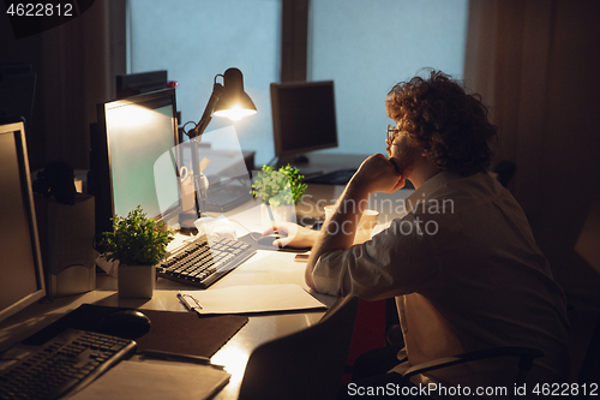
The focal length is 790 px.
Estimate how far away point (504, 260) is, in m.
1.632
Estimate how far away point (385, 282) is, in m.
1.638
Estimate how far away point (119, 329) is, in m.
1.565
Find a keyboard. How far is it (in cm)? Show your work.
Location: (204, 261)
Edges: (157, 273), (253, 249)
Apparent size = √((253 − 157)² + (273 − 249)²) = 99 px
Actual size ≈ 24.2 cm
Distance from the camera = focal length × actual size / apparent size = 790 × 24.2 / 99 = 193.1 cm
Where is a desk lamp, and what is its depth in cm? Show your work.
Location: (219, 107)
Edges: (198, 216), (237, 69)
Apparent size = √((237 − 198)² + (216 − 69)²) = 152 px
Actual size ≈ 41.9 cm
Distance from the camera = focal length × actual size / apparent size = 790 × 41.9 / 152 = 217.8 cm
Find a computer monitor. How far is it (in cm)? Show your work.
Location: (136, 157)
Edges: (111, 230), (144, 94)
Apparent size = √((144 − 111)² + (230 − 94)²) = 140 px
Actual size ≈ 33.6 cm
Distance from the camera = focal length × actual size / apparent size = 790 × 33.6 / 140 = 189.6 cm
